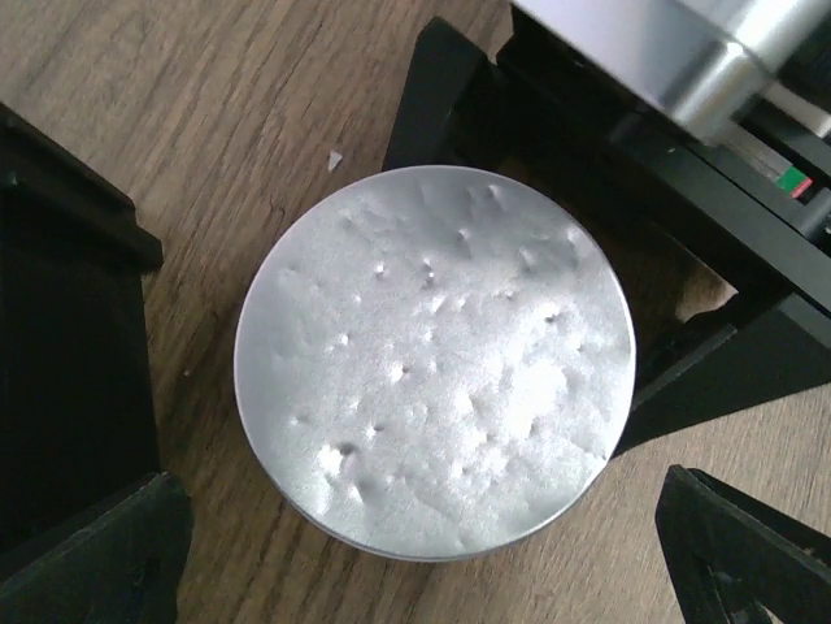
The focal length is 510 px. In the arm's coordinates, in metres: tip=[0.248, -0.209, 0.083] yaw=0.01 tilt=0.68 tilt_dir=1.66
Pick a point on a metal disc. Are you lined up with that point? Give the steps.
Metal disc: pixel (434, 358)
Spot straight below the gripper: (424, 500)
Gap right in the picture ≈ 0.002 m
Gap up in the picture ≈ 0.027 m
Picture right, in the arm's axes = (cos(yaw), sin(yaw)) = (cos(0.01), sin(0.01)) = (1.000, 0.010)
Picture up, in the arm's axes = (-sin(yaw), cos(yaw)) = (-0.010, 1.000)
Move = gap right × picture right + gap up × picture up = 0.002 × (1.000, 0.010) + 0.027 × (-0.010, 1.000) = (0.002, 0.027) m
Goal = tip + move = (0.248, -0.209) + (0.002, 0.027) = (0.250, -0.182) m
Length of the move = √(0.002² + 0.027²) = 0.027 m
Lined up (within 0.02 m)? 0.027 ≥ 0.02, so no
